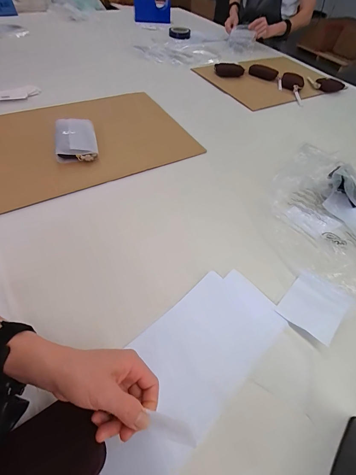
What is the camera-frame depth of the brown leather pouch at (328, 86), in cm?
95.7
